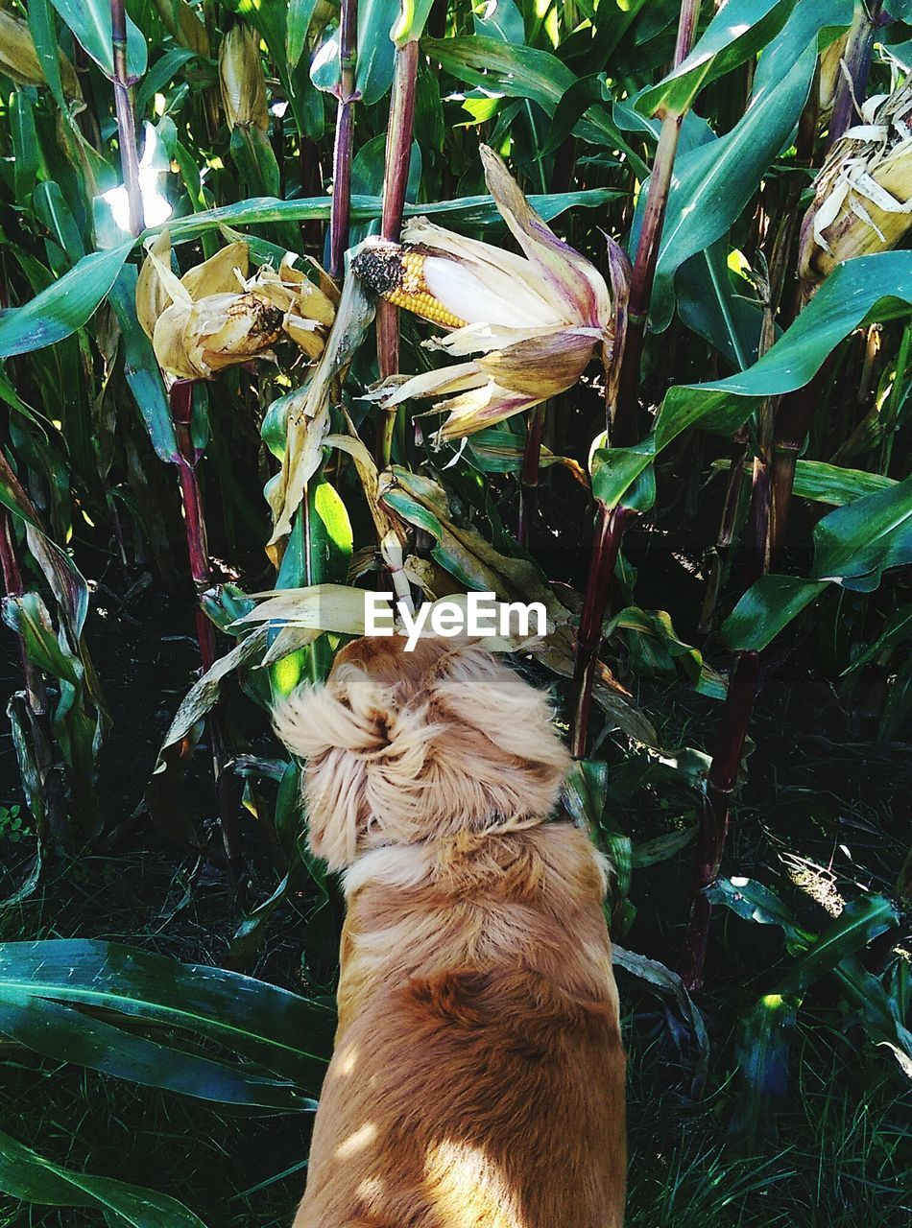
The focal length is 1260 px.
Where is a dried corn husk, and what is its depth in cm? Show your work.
Position in the image: (494, 311)
Edge pixels: (403, 232), (575, 382)
Size in the image = √((575 − 403)² + (382 − 232)²) = 228 px
True size ≈ 19.7 cm
Distance from the camera = focal length × true size ÷ size in the image = 1260 × 19.7 ÷ 228 = 108.9 cm
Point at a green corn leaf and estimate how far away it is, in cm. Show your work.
Position in the image: (726, 176)
Edge pixels: (654, 325), (814, 46)
Size in the image = √((814 − 654)² + (325 − 46)²) = 322 px
True size ≈ 29.4 cm
Distance from the camera = focal length × true size ÷ size in the image = 1260 × 29.4 ÷ 322 = 115.0 cm
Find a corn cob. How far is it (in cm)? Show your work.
Position in the image: (402, 281)
Edge pixels: (364, 250), (461, 327)
Size in the image = √((461 − 364)² + (327 − 250)²) = 124 px
True size ≈ 11.2 cm
Distance from the camera = focal length × true size ÷ size in the image = 1260 × 11.2 ÷ 124 = 113.8 cm
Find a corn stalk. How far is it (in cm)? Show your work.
Position in the image: (200, 586)
Edge pixels: (178, 380), (232, 873)
Size in the image = √((232 − 178)² + (873 − 380)²) = 496 px
True size ≈ 56.3 cm
Distance from the camera = focal length × true size ÷ size in the image = 1260 × 56.3 ÷ 496 = 143.0 cm
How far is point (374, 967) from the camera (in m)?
1.101
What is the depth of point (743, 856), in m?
1.820
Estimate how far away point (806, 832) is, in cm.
186.2
